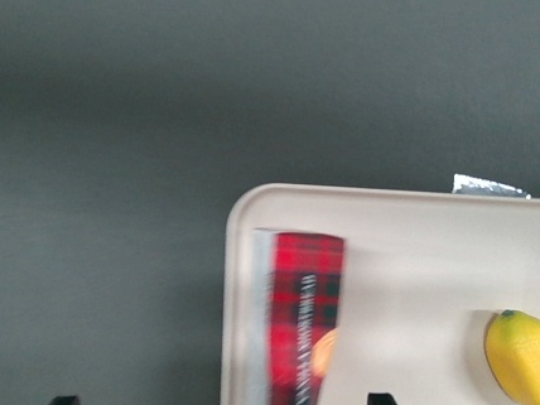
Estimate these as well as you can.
Would you say the surface at (520, 49) lies more than 8 inches from where the camera is?
yes
Guess how far the surface at (120, 104) is from the lens.
approximately 13.7 inches
How far would I have to move to get from the surface at (459, 225) to the surface at (476, 34) in a straight line?
approximately 6.0 inches
What distance is the surface at (476, 34) from the camera at?
approximately 15.9 inches
How far is the surface at (520, 49) away from the surface at (120, 104)?
approximately 12.6 inches
Distance from camera to the surface at (459, 225) minus distance to the surface at (33, 184): what is it?
approximately 2.3 inches
Please verify whether the lens is less than 7 inches from the surface at (52, 3).
no
camera to the surface at (158, 192) distance pls
approximately 13.8 inches
